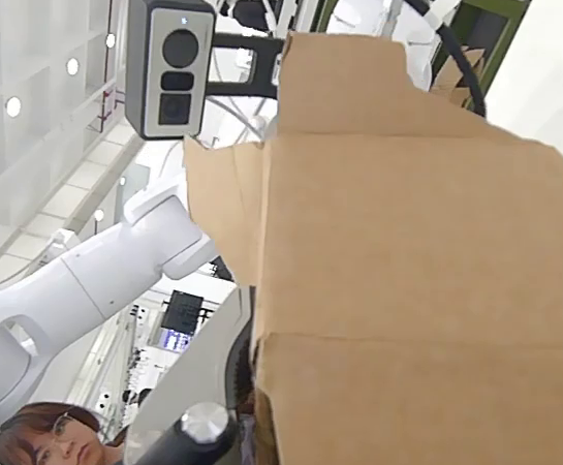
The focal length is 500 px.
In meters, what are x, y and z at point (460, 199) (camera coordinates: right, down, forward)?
(0.039, -0.008, 0.110)

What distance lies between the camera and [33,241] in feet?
19.399

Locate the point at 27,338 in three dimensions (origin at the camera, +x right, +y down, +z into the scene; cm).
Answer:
(-26.3, 10.5, 48.7)

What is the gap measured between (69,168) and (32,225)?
40.23 inches

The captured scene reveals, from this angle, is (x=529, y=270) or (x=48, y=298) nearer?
(x=529, y=270)

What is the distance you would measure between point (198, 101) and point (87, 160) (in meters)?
7.127

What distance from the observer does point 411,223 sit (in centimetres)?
10.1

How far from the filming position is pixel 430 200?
108 mm

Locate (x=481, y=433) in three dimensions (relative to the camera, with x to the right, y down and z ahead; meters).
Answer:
(0.027, 0.027, 0.064)

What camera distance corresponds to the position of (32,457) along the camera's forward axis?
0.918m

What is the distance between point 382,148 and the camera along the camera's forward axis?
12.6cm

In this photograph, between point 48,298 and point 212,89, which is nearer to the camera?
point 212,89

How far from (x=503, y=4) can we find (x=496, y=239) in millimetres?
797

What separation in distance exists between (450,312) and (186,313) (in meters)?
5.752

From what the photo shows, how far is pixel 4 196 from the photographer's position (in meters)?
5.878

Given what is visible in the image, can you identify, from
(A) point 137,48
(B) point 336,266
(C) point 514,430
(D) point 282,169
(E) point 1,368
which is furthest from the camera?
(E) point 1,368

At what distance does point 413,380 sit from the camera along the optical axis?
7.0cm

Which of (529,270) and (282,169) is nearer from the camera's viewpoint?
(529,270)

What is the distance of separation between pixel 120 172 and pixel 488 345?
6.983 meters

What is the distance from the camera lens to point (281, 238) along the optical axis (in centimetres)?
9.5

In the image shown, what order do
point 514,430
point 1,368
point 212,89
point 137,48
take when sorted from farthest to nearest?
point 1,368 > point 212,89 > point 137,48 > point 514,430

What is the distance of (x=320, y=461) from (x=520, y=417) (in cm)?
3.0

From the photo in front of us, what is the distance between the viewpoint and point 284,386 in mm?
68
